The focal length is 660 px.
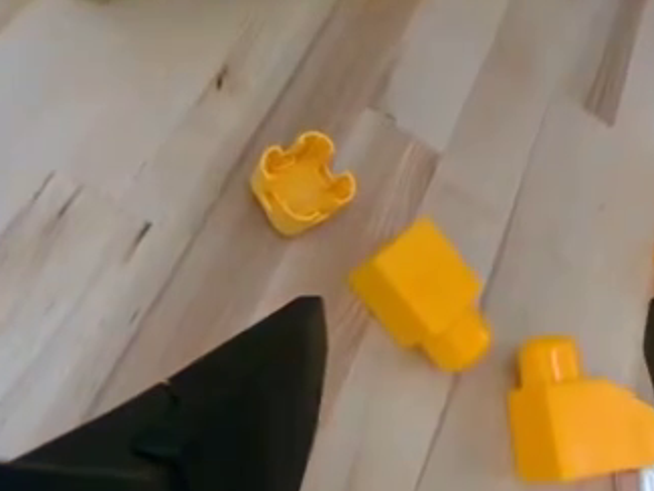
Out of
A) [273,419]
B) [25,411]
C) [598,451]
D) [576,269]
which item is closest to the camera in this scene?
[273,419]

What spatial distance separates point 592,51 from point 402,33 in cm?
12.9

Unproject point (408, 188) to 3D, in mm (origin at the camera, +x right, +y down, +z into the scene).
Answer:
(38, -26, 299)

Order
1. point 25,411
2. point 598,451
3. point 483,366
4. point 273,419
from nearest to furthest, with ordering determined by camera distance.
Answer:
1. point 273,419
2. point 25,411
3. point 598,451
4. point 483,366

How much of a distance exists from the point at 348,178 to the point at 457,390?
0.102 m

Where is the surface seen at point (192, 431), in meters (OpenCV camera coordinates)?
(-0.012, 0.018, 0.066)

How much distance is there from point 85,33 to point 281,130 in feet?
0.274

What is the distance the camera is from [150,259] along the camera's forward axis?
254mm

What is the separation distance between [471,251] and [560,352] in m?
0.062

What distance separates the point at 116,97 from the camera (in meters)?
0.267

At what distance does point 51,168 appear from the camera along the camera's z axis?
9.94 inches

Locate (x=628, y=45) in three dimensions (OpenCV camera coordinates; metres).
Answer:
(0.189, -0.126, 0.381)

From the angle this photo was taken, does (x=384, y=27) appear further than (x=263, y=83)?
Yes

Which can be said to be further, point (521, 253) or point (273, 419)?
point (521, 253)

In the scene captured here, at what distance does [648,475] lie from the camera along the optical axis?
275 millimetres

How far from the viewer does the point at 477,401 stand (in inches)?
11.03

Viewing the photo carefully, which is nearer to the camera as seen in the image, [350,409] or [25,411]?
[25,411]

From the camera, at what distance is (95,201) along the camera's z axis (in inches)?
10.02

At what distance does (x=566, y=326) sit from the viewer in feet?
1.005

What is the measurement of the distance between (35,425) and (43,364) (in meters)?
0.019

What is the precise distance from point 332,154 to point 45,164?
10.4 centimetres

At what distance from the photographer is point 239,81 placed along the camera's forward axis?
0.286m

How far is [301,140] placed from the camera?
0.874ft
